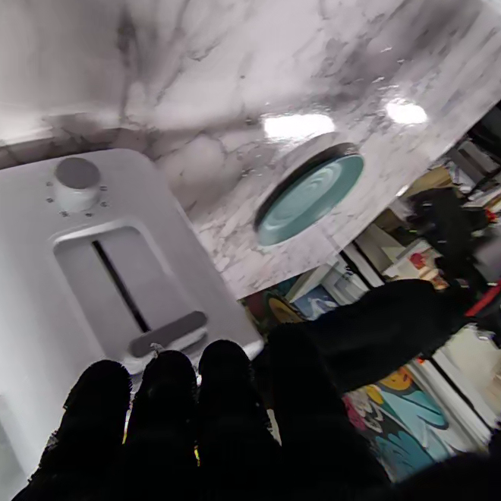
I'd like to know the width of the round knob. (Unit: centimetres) 2 centimeters
